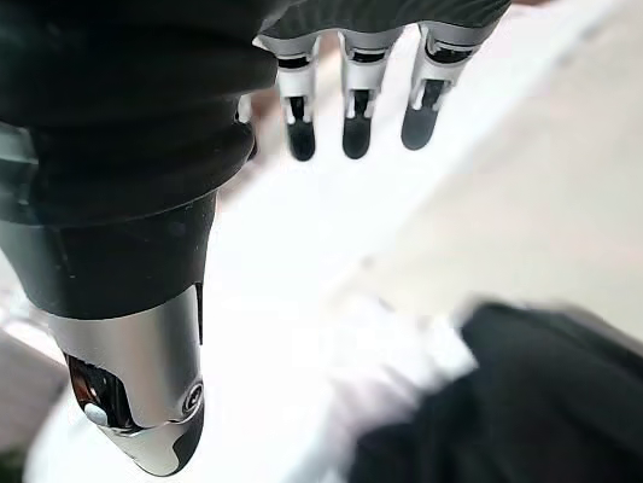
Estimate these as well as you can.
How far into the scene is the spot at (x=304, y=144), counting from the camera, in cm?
About 17.6 centimeters
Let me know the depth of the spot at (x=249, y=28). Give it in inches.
About 2.4 inches
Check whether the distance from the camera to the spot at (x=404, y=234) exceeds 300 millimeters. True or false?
True
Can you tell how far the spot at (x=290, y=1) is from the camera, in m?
About 0.070 meters
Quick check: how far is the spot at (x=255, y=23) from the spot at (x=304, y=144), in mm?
About 114 millimeters
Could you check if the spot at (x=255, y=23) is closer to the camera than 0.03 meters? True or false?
False
